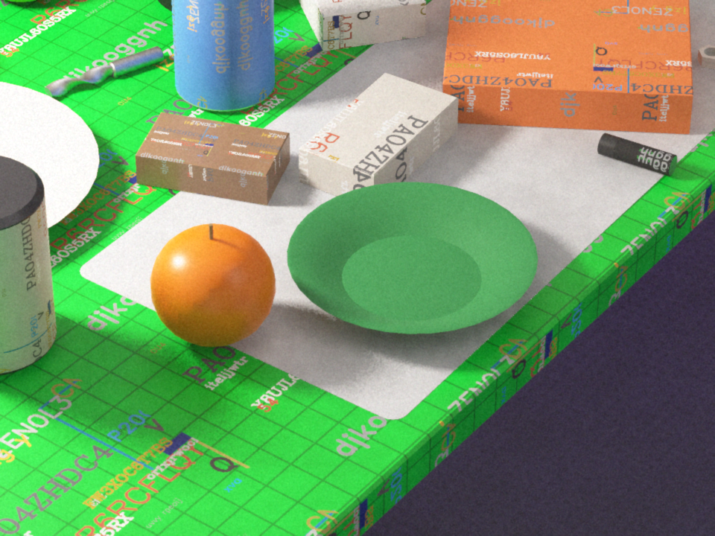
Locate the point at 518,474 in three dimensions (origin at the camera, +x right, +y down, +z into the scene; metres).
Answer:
(0.158, 0.202, 2.559)

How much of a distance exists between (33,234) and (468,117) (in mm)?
362

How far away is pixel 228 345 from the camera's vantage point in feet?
5.00

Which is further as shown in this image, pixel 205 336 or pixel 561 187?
pixel 561 187

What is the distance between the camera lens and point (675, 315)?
2.76 meters

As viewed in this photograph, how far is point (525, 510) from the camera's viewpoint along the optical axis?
2.52 meters

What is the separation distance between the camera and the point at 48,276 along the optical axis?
149.1 centimetres

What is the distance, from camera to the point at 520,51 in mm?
1719

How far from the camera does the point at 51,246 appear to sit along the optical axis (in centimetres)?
160.1

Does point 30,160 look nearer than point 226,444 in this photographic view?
No

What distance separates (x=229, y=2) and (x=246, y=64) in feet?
0.16

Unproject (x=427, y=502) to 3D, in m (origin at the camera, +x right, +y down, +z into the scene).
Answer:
(0.068, 0.227, 2.526)

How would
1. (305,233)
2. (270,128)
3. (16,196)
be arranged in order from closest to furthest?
1. (16,196)
2. (305,233)
3. (270,128)

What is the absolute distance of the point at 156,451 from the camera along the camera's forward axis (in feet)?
4.76

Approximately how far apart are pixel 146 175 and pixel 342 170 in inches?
4.92

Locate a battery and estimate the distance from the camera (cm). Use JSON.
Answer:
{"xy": [637, 154], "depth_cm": 166.1}

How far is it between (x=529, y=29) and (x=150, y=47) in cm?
25.9

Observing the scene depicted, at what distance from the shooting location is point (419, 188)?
1616 mm
